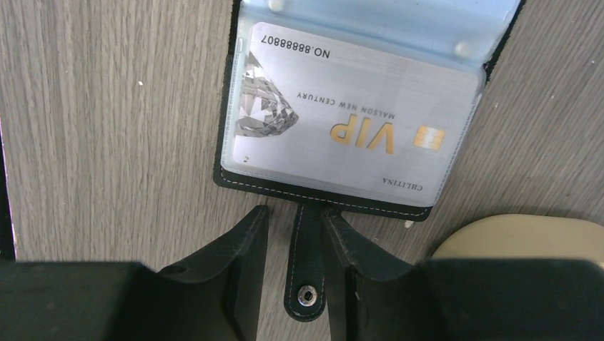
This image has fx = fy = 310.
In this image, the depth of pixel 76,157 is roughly 13.7 cm.
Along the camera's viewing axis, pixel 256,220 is 11.9 cm out.
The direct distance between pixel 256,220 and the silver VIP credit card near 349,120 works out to 5.2 cm.
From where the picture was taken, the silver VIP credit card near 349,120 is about 11.9 cm away.
